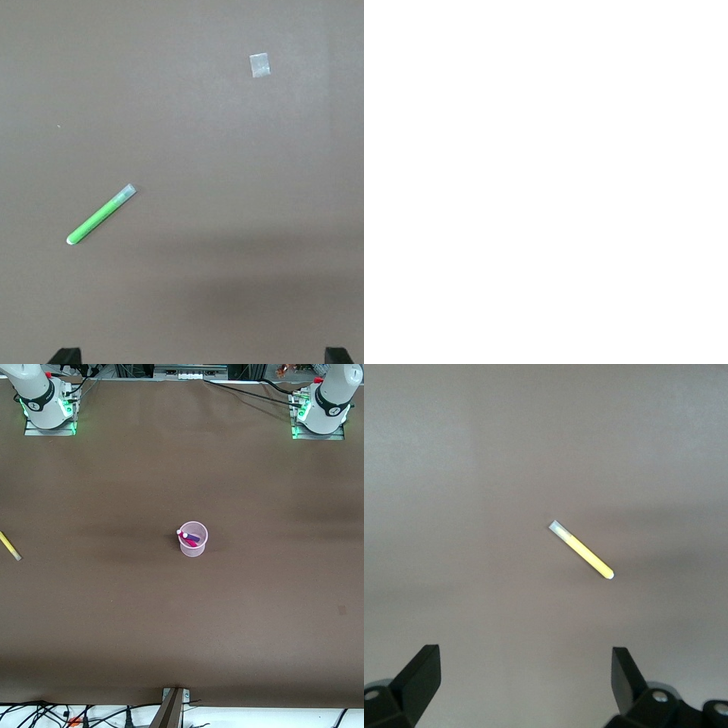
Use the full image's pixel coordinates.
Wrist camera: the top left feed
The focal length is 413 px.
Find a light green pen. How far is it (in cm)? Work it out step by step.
Position in the image: (100, 217)
Endpoints: (68, 243), (134, 186)
Size in the image = √((134 - 68)² + (243 - 186)²) = 87 px
True size ≈ 13.5 cm
Depth = focal length · true size / size in the image = 413 · 13.5 / 87 = 64.1 cm
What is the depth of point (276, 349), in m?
0.619
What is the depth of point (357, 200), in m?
0.574
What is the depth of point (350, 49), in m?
0.545
